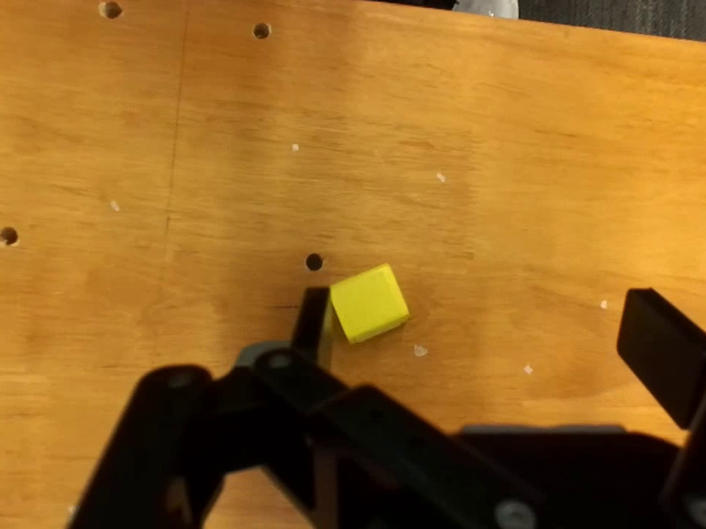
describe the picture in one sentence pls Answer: A black two-fingered gripper is over a wooden surface with a small yellow block next to its left finger.
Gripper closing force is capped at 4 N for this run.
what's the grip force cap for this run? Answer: 4 N
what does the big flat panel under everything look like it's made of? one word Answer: Wood
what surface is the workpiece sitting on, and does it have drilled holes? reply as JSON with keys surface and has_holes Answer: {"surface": "wooden board", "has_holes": true}
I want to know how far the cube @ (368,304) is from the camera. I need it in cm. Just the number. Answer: 27.0
